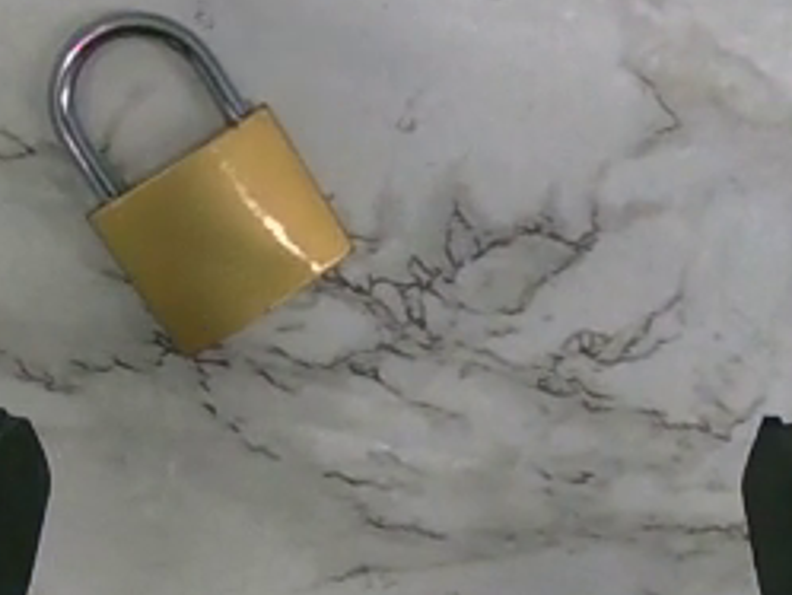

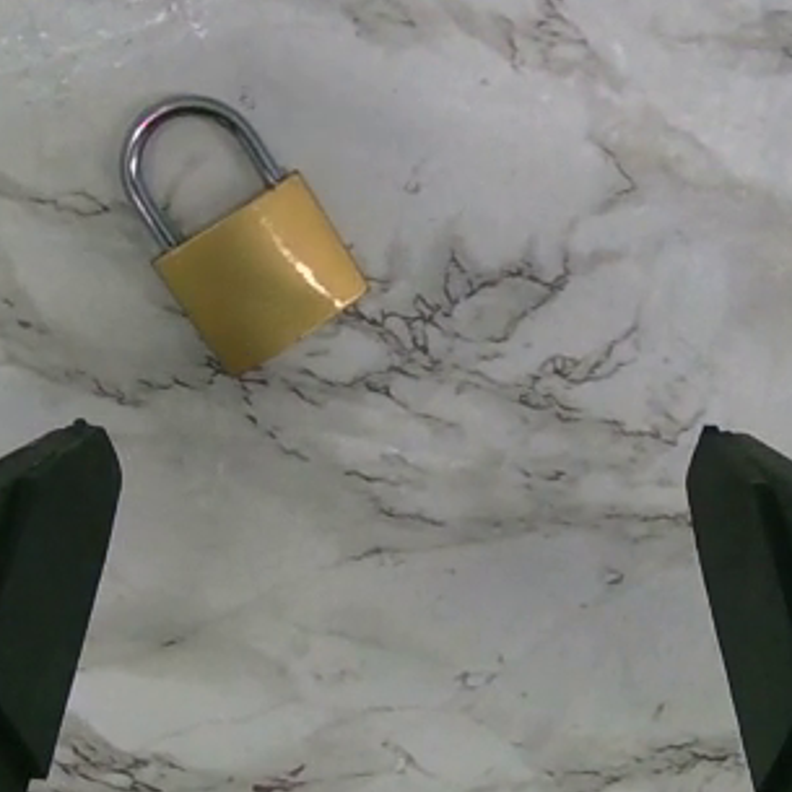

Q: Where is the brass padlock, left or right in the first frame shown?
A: Left
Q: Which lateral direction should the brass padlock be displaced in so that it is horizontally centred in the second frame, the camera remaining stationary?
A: Right
